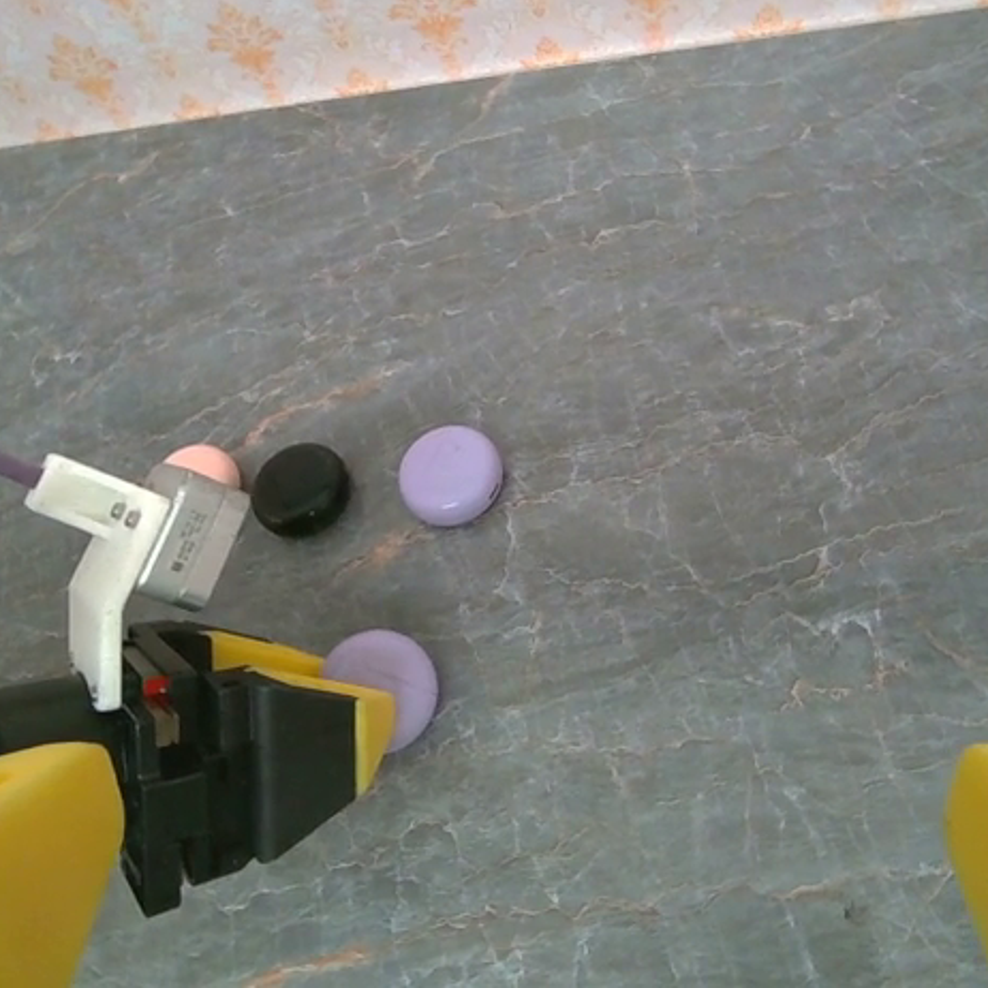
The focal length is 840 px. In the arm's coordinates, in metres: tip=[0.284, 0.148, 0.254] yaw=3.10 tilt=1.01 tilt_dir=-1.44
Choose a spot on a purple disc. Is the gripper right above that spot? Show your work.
Purple disc: at (379, 657)
Where the gripper would land: (714, 904)
Error right in the image ≈ -0.126 m
Error up in the image ≈ 0.095 m
Image right, in the arm's axes = (cos(yaw), sin(yaw)) = (cos(3.10), sin(3.10)) = (-0.999, 0.042)
Image up, in the arm's axes = (-sin(yaw), cos(yaw)) = (-0.042, -0.999)
Move = error right · image right + error up · image up = -0.126 · (-0.999, 0.042) + 0.095 · (-0.042, -0.999) = (0.122, -0.100) m
Target = tip + move = (0.284, 0.148) + (0.122, -0.100) = (0.406, 0.048) m
Distance to move = √(0.122² + (-0.100)²) = 0.158 m
Lined up (within 0.02 m)? 0.158 ≥ 0.02, so no
